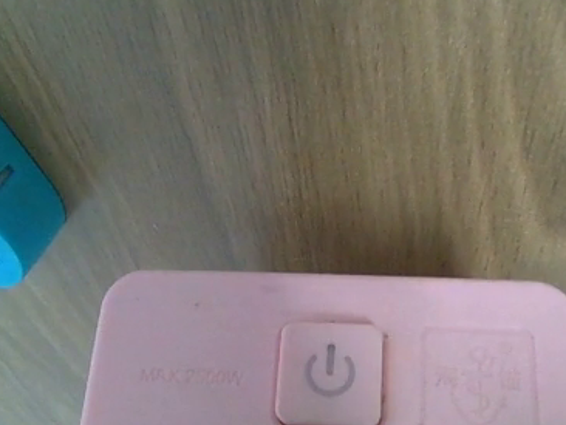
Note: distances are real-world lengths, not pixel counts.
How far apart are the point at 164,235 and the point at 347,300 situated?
61mm

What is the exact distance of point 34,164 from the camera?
0.404 feet

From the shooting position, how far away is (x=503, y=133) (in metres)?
0.084

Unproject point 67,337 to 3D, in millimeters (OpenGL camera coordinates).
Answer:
(-64, -37, -181)

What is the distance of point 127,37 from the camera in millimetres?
95

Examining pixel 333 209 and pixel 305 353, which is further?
pixel 333 209

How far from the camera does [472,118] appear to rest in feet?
0.276

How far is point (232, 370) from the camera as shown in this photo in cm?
7.4

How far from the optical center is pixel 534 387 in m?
0.069

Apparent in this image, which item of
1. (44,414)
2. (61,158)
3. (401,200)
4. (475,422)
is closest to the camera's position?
(475,422)

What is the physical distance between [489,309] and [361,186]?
0.033 m

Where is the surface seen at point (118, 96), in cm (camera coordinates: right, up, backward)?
(-2.7, 1.9, -10.4)

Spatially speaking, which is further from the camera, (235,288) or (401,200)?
(401,200)

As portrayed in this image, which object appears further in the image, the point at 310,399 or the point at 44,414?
the point at 44,414

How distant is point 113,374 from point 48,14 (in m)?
0.057

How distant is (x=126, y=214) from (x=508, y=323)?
0.268ft

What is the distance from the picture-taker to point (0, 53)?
107mm

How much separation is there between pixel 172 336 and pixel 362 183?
4.0 cm

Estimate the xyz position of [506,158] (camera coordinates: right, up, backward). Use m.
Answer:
(0.032, 0.008, -0.086)

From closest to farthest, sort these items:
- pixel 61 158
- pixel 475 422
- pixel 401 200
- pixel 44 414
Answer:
pixel 475 422 < pixel 401 200 < pixel 61 158 < pixel 44 414

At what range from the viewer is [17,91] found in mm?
112

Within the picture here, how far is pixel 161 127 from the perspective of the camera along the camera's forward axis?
0.106 metres
